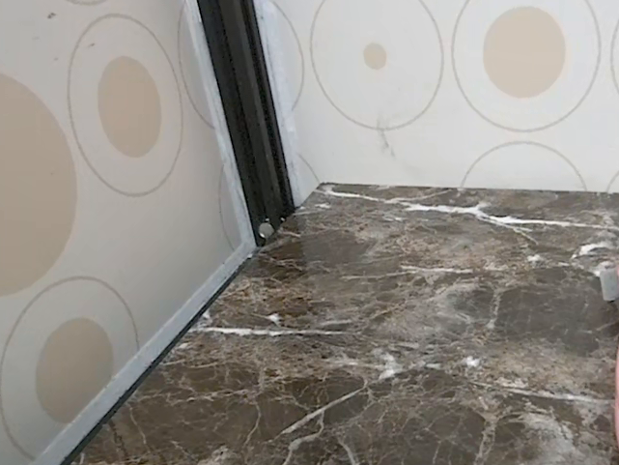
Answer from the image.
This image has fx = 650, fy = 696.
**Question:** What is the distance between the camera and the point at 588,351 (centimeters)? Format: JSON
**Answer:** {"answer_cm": 31.2}

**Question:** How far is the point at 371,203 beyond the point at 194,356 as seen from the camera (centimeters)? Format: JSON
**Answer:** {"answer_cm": 13.0}

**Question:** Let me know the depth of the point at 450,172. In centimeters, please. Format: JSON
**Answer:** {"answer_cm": 50.9}

